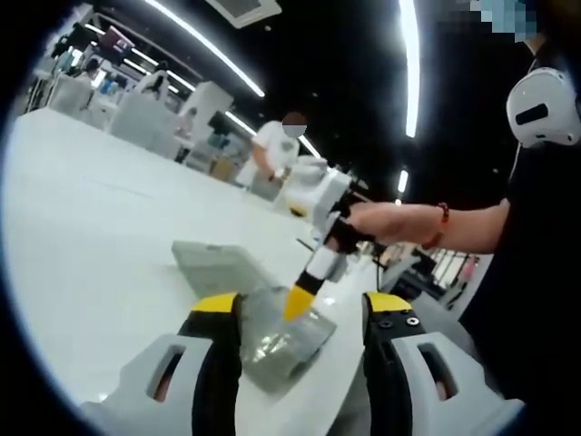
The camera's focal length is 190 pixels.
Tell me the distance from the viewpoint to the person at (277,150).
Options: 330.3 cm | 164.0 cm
164.0 cm
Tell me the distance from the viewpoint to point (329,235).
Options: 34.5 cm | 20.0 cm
20.0 cm
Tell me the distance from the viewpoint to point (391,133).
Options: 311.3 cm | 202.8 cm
311.3 cm
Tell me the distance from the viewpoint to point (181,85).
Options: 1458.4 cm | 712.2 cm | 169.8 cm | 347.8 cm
347.8 cm
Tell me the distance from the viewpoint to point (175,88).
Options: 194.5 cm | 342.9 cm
342.9 cm
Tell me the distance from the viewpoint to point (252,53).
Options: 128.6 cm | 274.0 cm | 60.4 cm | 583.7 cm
274.0 cm
